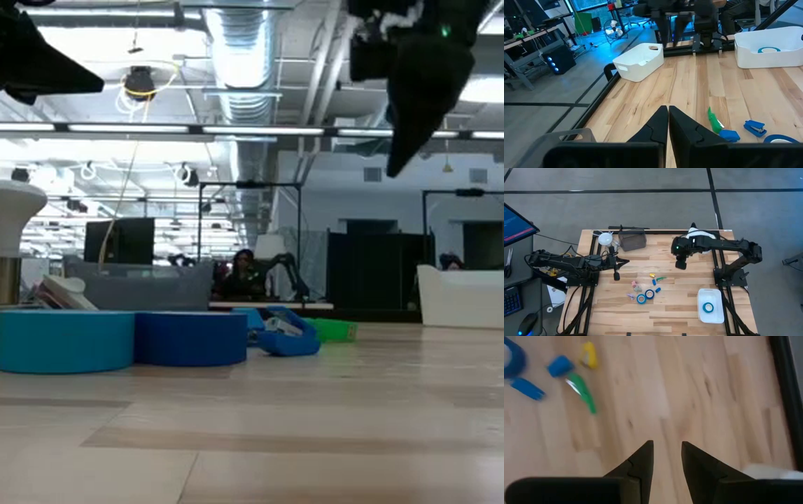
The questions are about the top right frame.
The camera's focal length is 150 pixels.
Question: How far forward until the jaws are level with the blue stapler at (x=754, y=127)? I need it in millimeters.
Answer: 162 mm

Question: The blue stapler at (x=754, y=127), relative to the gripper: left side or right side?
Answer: right

